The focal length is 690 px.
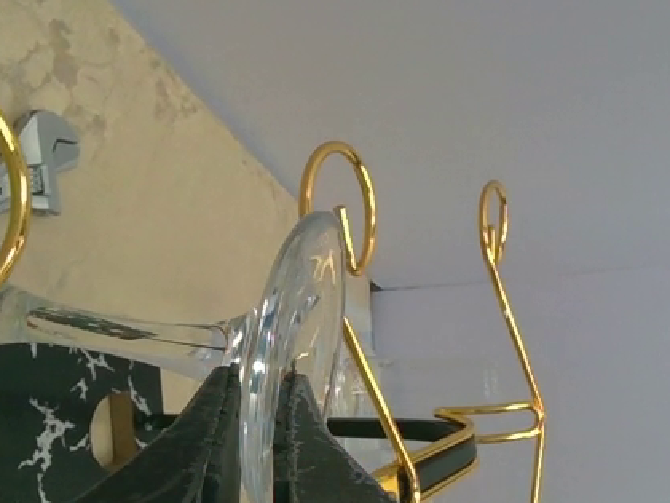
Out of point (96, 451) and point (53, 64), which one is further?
point (53, 64)

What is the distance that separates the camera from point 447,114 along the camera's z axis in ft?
2.25

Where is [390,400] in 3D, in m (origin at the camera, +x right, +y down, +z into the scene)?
(0.086, 0.237, 1.097)

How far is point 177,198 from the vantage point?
1.950ft

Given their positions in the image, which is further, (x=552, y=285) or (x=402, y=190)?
(x=552, y=285)

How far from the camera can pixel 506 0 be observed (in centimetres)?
54.1

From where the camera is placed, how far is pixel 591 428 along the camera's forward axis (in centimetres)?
98.7

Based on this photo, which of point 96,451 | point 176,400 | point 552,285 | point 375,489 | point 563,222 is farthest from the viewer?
point 552,285

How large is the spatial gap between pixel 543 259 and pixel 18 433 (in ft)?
2.67

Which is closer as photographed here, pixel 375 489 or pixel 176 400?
pixel 375 489

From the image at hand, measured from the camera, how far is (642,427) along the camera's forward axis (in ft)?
3.17

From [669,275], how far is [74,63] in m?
0.89

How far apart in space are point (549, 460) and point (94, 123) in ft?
2.60

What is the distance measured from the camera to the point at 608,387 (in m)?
1.00

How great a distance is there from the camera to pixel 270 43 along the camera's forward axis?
0.59 metres

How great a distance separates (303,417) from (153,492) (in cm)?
3.6

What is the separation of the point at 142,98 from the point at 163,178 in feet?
0.22

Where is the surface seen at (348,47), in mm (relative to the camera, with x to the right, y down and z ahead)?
(11, -176, 596)

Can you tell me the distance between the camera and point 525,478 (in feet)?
3.24

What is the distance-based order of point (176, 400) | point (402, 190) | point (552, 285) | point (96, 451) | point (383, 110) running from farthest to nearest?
point (552, 285) → point (402, 190) → point (383, 110) → point (176, 400) → point (96, 451)

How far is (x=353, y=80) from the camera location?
641mm

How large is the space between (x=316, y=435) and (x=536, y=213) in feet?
2.69

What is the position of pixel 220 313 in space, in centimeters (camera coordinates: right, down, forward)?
(-10.9, 5.9, 64.2)
